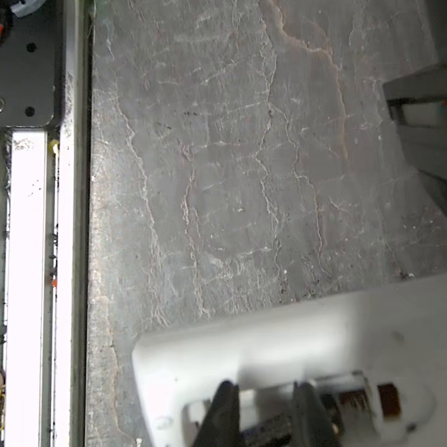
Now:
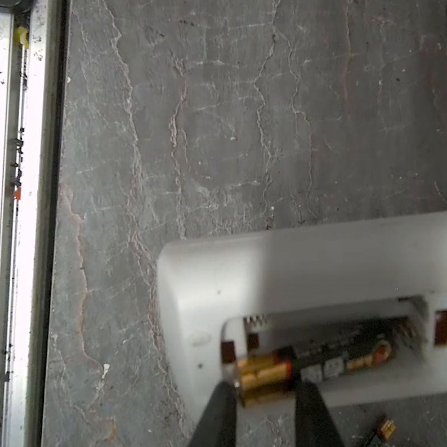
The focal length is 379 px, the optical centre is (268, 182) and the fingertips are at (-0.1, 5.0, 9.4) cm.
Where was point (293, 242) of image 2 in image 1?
[238, 328]
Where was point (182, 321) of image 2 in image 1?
[147, 408]
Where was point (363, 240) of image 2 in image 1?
[298, 322]
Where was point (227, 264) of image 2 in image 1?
[183, 353]
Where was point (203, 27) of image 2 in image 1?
[205, 115]
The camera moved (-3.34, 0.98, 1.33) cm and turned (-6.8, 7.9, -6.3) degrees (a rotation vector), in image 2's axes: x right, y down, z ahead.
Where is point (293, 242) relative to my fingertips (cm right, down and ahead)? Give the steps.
Same point in image 1: (238, 328)
Lens distortion: small
With the camera's turn undone = (238, 328) rotated by (6.8, -7.9, 6.3) degrees = (173, 274)
Disparity in x = 173 - 293 = -120 px
Pixels from centre = 173 - 268 = -95 px
Depth = (focal length * move right - pixels from centre * move ahead) / disparity = (379 * (-3.34) - (-95) * 1.33) / (-120) = (-1265.86 - (-126.35)) / (-120) = -1139.51 / (-120) = 9.5 cm
Right of the camera = (x - centre x) * depth / focal length = (293 - 268) * 9.5 / 379 = 0.6 cm
Down from the camera = (y - centre y) * depth / focal length = (242 - 182) * 9.5 / 379 = 1.5 cm
From the fingertips = (right, down, depth) - fingertips = (0.6, 1.5, 9.5) - (-0.1, 5.0, 9.4) = (0.7, -3.5, 0.1) cm
Would the fingertips close on that exact spot? no
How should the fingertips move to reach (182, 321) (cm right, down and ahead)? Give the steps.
Same point in image 1: (147, 408)
Lens distortion: small
With the camera's turn undone = (147, 408) rotated by (6.8, -7.9, 6.3) degrees = (74, 345)
Disparity in x = 74 - 182 = -108 px
Pixels from centre = 74 - 268 = -194 px
Depth = (focal length * move right - pixels from centre * move ahead) / disparity = (379 * (-3.34) - (-194) * 1.33) / (-108) = (-1265.86 - (-258.02)) / (-108) = -1007.84 / (-108) = 9.3 cm
Right of the camera: about -2.1 cm
Down from the camera: about 3.2 cm
From the fingertips = (right, down, depth) - fingertips = (-2.1, 3.2, 9.3) - (-0.1, 5.0, 9.4) = (-2.0, -1.8, -0.1) cm
Would the fingertips close on that exact spot? maybe
